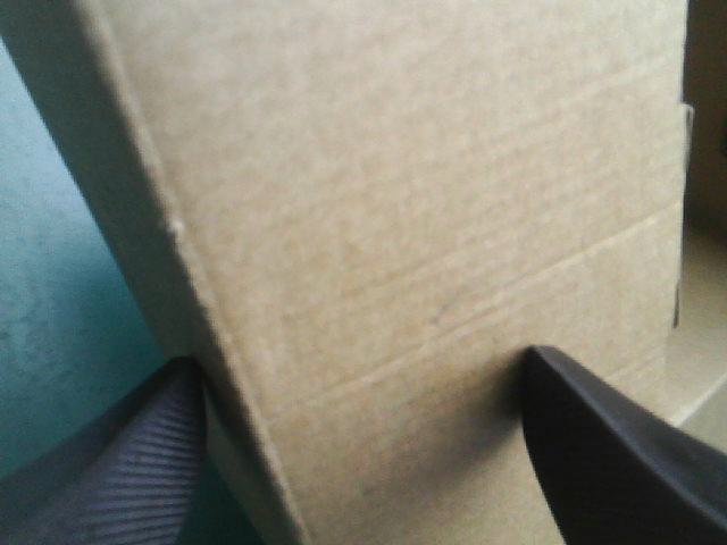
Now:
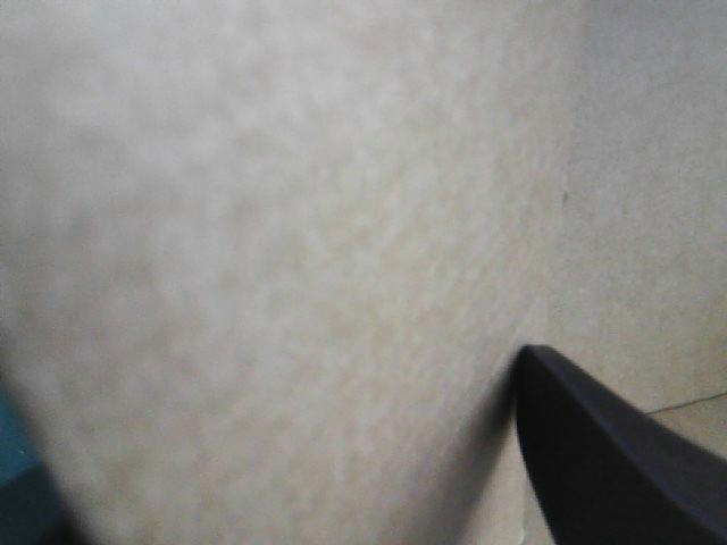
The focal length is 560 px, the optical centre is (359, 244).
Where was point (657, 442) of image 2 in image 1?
on the gripper
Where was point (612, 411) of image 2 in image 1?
on the gripper
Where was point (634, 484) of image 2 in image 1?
on the gripper
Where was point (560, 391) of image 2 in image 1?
on the gripper
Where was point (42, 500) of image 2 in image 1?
on the gripper
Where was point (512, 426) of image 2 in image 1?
on the gripper
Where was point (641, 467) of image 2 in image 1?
on the gripper
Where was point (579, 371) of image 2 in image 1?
on the gripper
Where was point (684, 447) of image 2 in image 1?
on the gripper
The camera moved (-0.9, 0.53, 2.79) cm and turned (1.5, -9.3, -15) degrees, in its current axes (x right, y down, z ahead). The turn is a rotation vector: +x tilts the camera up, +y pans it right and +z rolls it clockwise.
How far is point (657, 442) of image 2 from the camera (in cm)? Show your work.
Same point in image 1: it moves with the camera, so can't triangulate
Depth by eye ≈ 8.0 cm
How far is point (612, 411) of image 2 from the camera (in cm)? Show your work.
Same point in image 1: it moves with the camera, so can't triangulate
Depth by eye ≈ 8.9 cm
